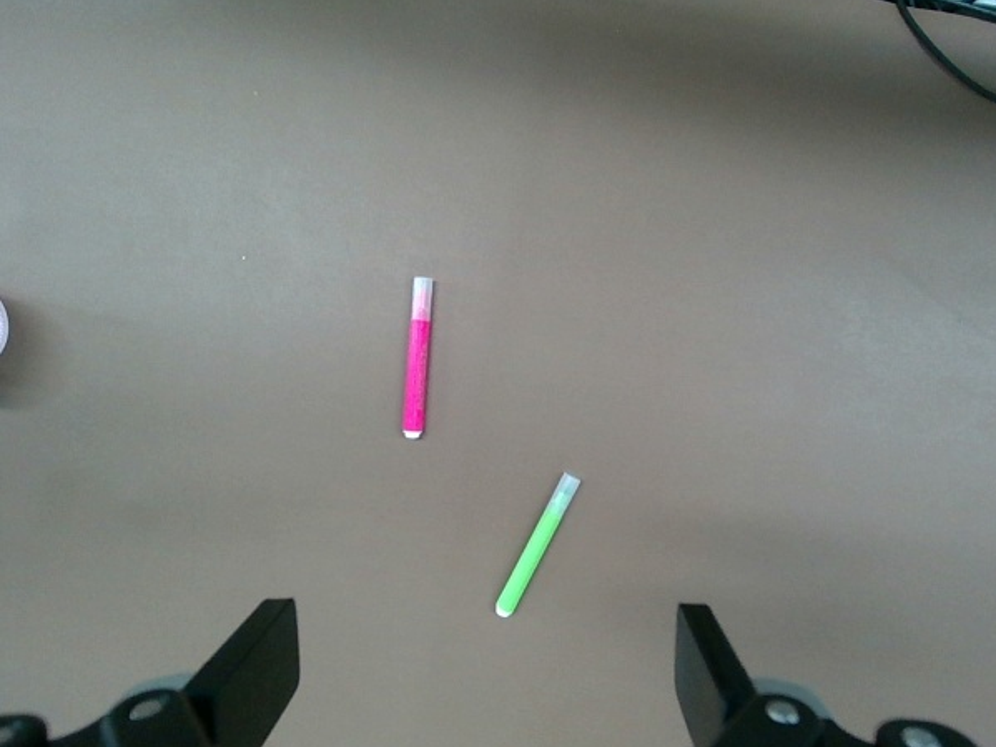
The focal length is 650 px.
Relative to my gripper, is the magenta pen @ (416, 395) on the left or the right? Answer in a sentence.

Compared with the jaws, the magenta pen @ (416, 395) is off to the left.

How far is the magenta pen @ (416, 395) beyond where the jaws currently end, along the gripper axis? No need to be exact. Answer in a sentence.

The axial distance from the jaws to the magenta pen @ (416, 395) is 37 cm.

Does aligning the hand with the green pen @ (562, 494) involve moving right? (yes/no)

Yes.

